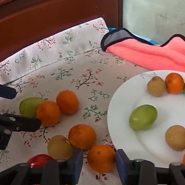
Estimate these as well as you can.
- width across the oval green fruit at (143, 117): 3.8 cm
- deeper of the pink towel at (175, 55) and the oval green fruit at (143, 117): The pink towel
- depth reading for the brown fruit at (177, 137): 17.1 cm
